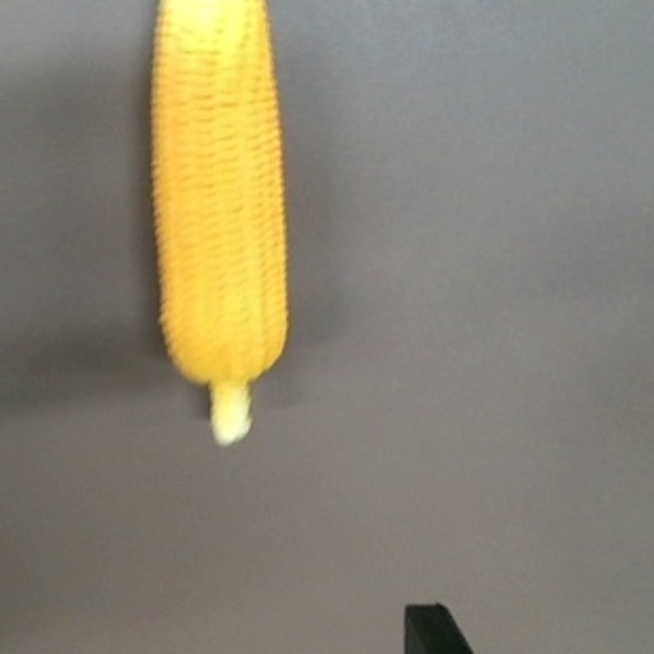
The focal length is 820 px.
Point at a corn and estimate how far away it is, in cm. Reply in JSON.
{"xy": [217, 113], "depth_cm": 28.4}
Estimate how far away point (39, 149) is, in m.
0.327
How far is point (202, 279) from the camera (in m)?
0.304
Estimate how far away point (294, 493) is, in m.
0.379
